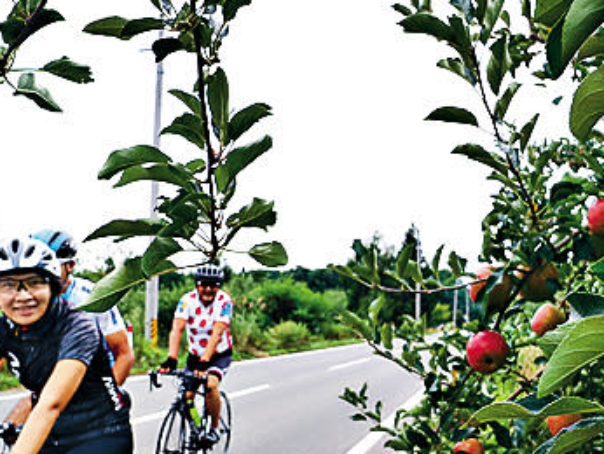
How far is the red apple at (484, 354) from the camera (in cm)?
168.7
